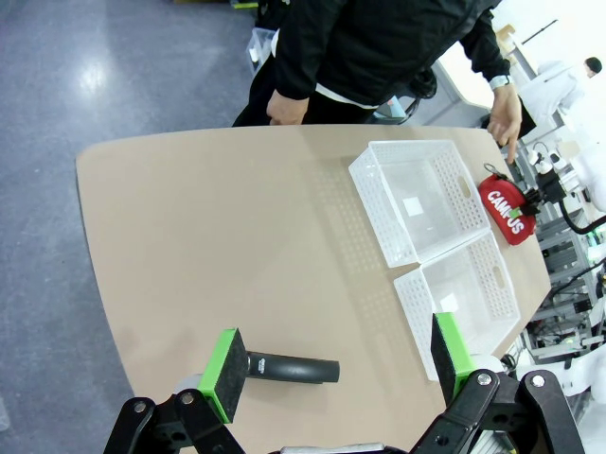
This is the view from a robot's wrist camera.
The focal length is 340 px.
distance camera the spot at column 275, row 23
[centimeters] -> Looks like 183.8 centimeters.
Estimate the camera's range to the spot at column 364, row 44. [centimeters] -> Maybe 58.7 centimeters.
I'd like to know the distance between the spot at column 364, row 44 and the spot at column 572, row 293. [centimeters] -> My estimate is 256.2 centimeters.
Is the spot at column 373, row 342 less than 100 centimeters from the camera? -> yes
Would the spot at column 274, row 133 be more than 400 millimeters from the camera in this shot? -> yes
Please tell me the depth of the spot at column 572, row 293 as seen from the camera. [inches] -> Depth: 79.8 inches.
